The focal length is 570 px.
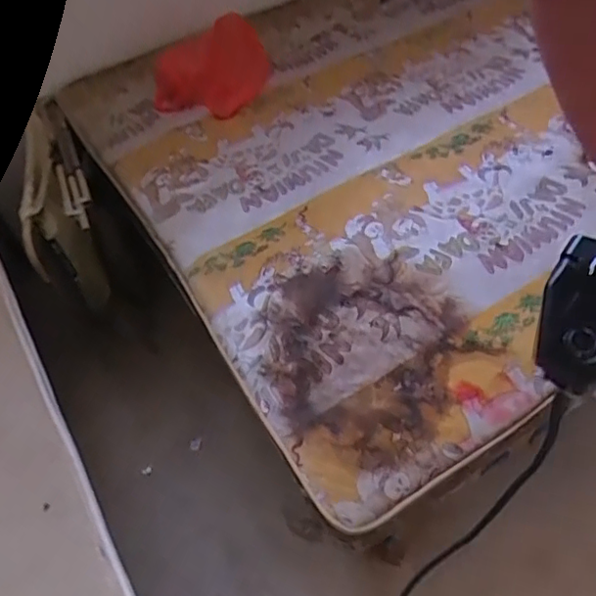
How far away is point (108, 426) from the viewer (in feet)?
4.84

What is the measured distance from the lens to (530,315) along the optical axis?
99.1cm

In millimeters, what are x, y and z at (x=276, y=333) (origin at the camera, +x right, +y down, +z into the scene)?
(-38, 62, 1008)

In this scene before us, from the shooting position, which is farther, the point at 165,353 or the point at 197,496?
the point at 165,353

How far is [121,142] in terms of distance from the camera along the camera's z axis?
132.5 centimetres

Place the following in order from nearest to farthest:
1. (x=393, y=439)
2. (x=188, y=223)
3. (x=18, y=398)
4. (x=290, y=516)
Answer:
1. (x=393, y=439)
2. (x=18, y=398)
3. (x=188, y=223)
4. (x=290, y=516)

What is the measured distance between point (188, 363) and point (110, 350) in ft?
0.72

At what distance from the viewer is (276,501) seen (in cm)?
132.4

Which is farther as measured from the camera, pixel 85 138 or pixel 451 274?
pixel 85 138

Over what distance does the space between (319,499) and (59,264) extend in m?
0.86

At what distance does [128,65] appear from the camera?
1.42 meters

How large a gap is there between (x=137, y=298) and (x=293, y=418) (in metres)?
0.75

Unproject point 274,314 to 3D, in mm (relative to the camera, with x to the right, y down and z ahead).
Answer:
(-42, 30, 1028)

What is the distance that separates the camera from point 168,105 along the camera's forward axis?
4.467ft

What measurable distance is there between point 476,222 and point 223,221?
1.655 feet

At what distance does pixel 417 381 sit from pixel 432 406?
48mm

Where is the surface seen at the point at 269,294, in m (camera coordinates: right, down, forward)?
(-0.052, -0.007, 1.054)

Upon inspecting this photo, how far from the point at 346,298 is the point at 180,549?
70.8 cm

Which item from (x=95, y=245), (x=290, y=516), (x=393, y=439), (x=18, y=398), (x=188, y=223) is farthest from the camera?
(x=95, y=245)

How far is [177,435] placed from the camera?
1.48 m

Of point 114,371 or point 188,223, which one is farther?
point 114,371

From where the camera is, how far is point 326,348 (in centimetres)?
98.6

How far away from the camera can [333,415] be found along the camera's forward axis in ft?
3.05
